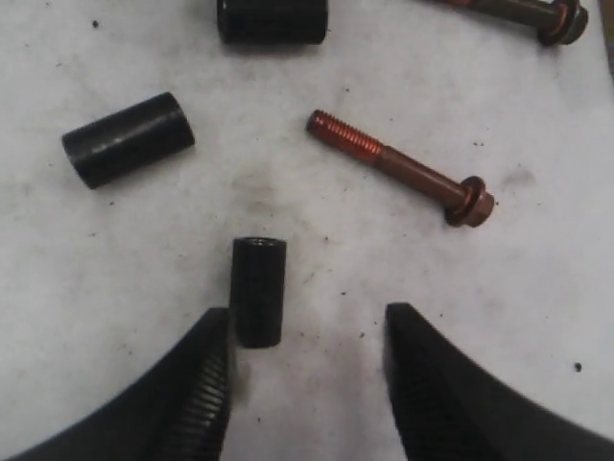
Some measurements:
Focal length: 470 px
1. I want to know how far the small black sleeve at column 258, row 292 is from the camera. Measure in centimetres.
Roughly 14.6 centimetres.
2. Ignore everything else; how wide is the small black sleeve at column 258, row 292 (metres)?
Approximately 0.017 metres.
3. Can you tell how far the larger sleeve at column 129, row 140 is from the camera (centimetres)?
About 13.3 centimetres.
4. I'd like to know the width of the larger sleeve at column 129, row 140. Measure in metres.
roughly 0.016 metres
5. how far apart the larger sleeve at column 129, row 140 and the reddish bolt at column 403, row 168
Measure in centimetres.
Somewhere around 8.9 centimetres.
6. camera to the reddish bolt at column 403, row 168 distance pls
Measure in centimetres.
Depth: 16.4 centimetres.
